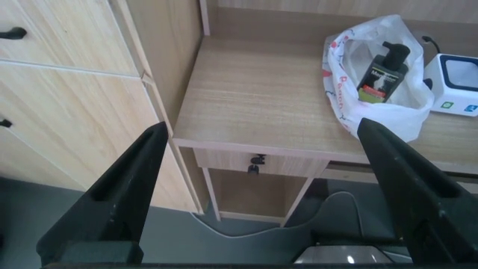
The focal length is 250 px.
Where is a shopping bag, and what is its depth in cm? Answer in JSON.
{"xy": [349, 106], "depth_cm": 42.7}
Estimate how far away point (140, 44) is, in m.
0.372
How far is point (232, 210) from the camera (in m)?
0.990
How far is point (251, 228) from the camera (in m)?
1.063
